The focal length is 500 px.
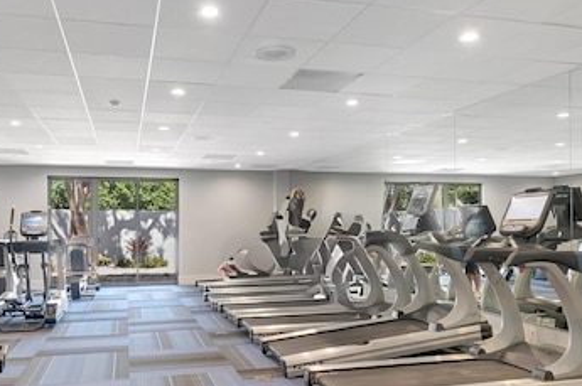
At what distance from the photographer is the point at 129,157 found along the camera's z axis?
9.30 metres

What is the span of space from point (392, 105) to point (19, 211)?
814 centimetres

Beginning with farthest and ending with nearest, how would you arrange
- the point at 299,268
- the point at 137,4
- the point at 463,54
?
1. the point at 299,268
2. the point at 463,54
3. the point at 137,4

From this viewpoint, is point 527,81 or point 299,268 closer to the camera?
point 527,81

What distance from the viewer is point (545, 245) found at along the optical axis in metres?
4.41

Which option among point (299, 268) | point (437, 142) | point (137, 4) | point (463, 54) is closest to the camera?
point (137, 4)

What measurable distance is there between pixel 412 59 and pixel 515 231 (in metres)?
1.61

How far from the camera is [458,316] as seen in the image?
16.2 ft

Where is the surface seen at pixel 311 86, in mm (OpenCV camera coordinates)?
(177, -1027, 5053)

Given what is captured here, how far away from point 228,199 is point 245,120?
531 cm

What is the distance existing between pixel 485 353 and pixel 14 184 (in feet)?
31.3

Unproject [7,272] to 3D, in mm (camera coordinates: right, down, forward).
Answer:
(-3935, 1096, 6550)

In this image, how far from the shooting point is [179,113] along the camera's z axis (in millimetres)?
5928

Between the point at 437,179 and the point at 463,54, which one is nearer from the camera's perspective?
the point at 463,54

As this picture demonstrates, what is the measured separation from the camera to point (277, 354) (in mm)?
4561

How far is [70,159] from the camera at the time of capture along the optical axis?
9.36 m

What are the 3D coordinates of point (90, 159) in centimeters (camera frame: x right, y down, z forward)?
(-387, -64, 938)

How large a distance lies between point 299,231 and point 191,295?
2393mm

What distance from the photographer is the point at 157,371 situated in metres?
4.32

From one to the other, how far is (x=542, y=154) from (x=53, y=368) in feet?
19.5

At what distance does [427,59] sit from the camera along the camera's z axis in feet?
14.3

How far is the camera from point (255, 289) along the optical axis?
8436mm

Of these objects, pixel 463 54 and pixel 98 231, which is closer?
pixel 463 54
